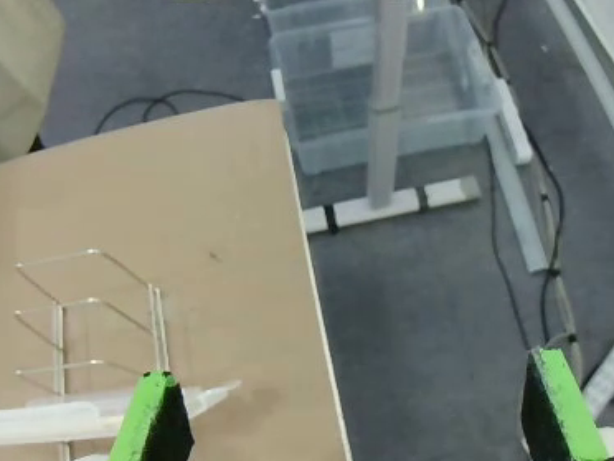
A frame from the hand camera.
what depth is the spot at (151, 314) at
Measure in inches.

~18.1 in

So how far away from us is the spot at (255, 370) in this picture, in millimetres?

~434 mm

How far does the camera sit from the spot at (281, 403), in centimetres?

~42.2 cm

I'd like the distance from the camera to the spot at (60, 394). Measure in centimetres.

~43.8 cm

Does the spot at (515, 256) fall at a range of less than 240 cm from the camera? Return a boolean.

true

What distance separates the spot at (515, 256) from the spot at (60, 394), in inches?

~46.3 in

